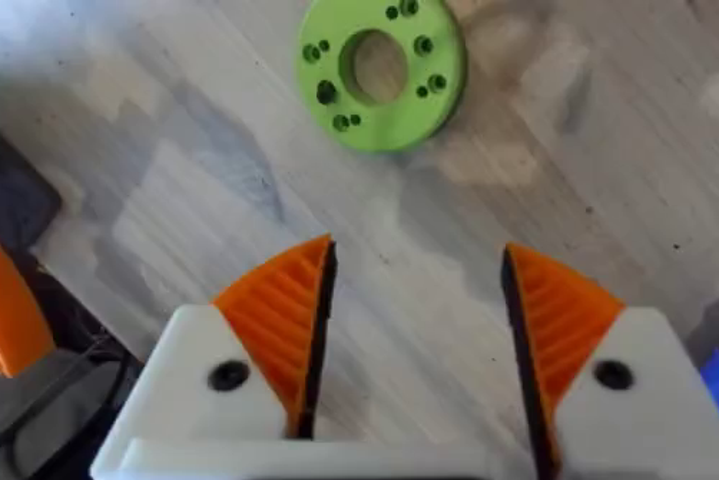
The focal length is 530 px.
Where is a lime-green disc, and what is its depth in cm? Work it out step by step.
Location: (371, 126)
Edges: (298, 75), (464, 75)
Size in the image = 464 - 298 = 166 px
Real size ≈ 8.7 cm
Depth = focal length × real size / size in the image = 530 × 8.7 / 166 = 27.8 cm
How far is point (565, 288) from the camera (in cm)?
17.9
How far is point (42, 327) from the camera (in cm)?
19.2
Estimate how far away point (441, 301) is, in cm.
33.4
